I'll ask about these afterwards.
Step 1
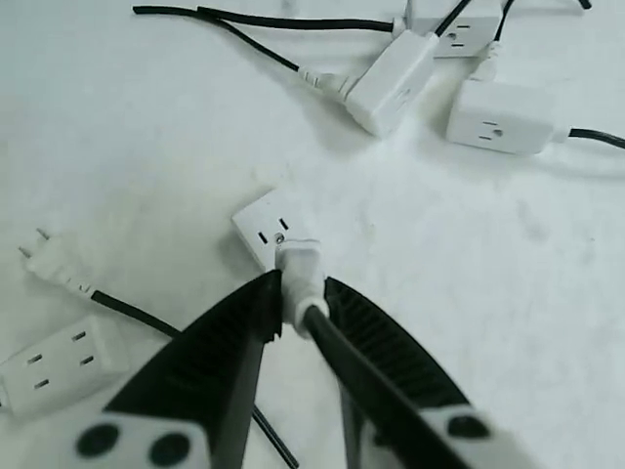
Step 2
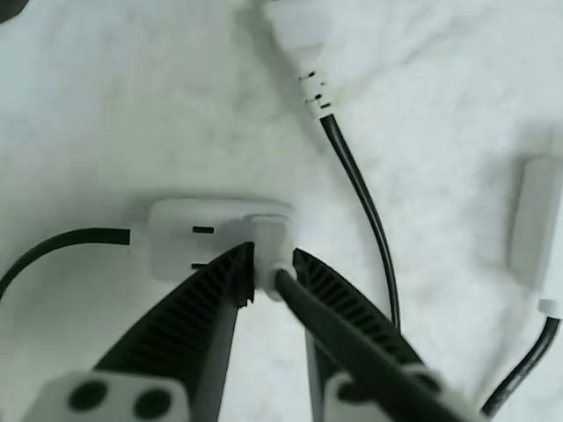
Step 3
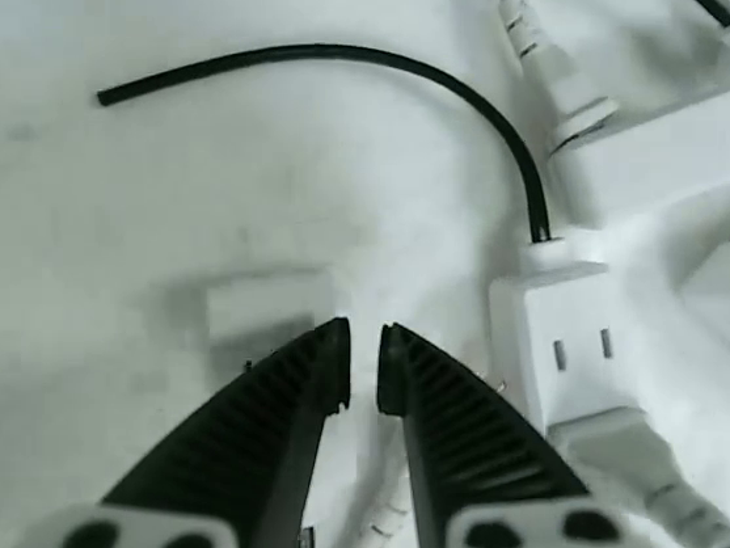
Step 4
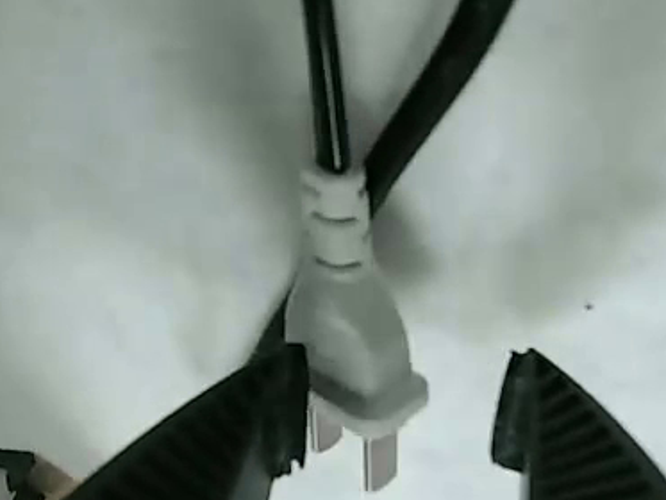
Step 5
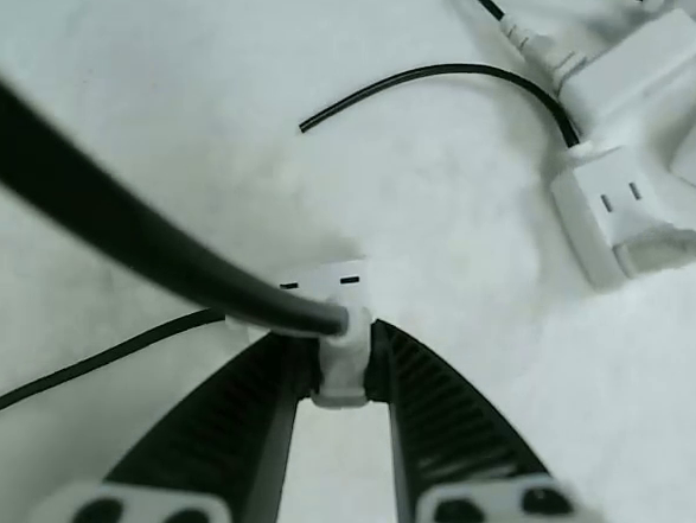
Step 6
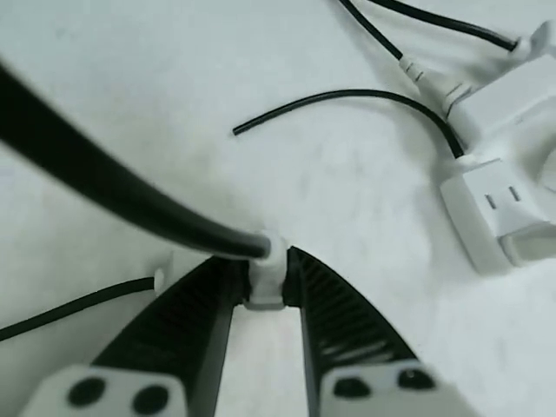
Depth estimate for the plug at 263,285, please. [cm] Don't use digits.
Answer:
twelve centimetres
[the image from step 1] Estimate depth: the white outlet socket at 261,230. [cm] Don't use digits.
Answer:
twenty-one centimetres
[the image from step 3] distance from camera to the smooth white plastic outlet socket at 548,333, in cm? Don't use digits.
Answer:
fourteen centimetres
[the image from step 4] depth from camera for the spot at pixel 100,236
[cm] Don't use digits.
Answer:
fourteen centimetres
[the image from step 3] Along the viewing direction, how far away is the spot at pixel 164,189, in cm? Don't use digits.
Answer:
fourteen centimetres
